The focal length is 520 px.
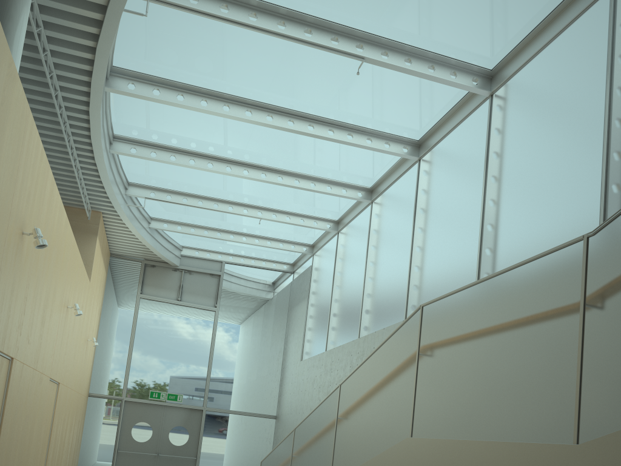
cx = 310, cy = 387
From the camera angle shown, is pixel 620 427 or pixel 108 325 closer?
pixel 620 427

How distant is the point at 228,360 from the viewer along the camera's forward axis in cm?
1358

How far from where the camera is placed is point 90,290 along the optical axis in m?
10.0

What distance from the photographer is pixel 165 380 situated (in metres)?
13.0

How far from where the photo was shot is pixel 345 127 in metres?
7.46

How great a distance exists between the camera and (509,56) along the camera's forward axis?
5.87 meters

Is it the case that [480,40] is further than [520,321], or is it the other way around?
[480,40]

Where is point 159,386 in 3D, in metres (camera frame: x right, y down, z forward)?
(-3.80, -0.01, 12.98)

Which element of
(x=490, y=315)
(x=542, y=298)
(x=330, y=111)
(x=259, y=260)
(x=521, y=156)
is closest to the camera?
(x=542, y=298)

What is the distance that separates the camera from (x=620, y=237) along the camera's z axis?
2.29 m

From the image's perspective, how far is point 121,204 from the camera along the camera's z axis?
956cm

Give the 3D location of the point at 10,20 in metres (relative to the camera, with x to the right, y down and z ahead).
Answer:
(-2.44, -2.98, 4.19)

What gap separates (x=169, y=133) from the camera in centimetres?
789

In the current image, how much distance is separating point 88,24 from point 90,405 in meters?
8.96

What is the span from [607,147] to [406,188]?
4.00 metres

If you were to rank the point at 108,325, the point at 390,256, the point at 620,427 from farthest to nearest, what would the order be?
the point at 108,325, the point at 390,256, the point at 620,427

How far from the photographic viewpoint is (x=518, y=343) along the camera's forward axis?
9.29ft

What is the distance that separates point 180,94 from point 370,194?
12.8 feet

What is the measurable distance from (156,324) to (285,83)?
7777 millimetres

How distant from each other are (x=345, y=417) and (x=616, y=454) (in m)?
3.06

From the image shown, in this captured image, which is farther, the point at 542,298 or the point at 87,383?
the point at 87,383

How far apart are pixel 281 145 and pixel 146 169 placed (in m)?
2.67

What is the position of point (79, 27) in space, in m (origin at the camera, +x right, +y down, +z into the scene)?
(-2.28, -3.55, 5.08)
